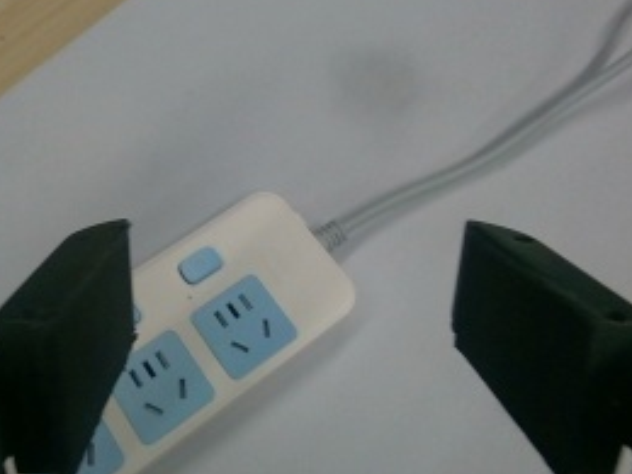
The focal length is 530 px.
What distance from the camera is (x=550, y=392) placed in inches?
3.22

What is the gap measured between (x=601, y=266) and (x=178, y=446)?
0.23m

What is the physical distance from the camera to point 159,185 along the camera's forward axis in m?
0.28

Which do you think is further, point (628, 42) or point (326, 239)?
point (628, 42)

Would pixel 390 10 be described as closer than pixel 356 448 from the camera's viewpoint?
No

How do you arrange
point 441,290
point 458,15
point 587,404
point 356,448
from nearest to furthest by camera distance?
1. point 587,404
2. point 356,448
3. point 441,290
4. point 458,15

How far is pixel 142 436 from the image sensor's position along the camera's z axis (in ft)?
0.66

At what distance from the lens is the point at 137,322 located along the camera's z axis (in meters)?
0.22

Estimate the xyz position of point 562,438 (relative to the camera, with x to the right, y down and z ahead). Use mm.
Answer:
(34, 28, 80)

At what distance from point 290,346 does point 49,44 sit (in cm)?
26.1

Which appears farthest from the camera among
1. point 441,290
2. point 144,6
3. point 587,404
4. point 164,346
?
point 144,6

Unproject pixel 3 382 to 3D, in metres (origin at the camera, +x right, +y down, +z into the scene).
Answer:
(-0.041, 0.019, 0.065)

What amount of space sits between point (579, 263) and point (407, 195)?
0.09 m

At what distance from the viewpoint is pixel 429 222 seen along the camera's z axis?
0.29 metres

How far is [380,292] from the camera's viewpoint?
0.27m

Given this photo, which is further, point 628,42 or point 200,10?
point 628,42

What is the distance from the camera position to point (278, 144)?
0.965 feet

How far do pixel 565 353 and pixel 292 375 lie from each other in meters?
0.18

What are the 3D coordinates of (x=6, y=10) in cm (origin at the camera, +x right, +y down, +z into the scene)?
(-21.2, -15.6, 33.3)

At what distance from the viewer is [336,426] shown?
242 millimetres

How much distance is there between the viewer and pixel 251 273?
23.4 cm

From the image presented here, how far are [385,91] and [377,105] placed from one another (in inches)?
0.46

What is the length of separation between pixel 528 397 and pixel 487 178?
0.23 metres
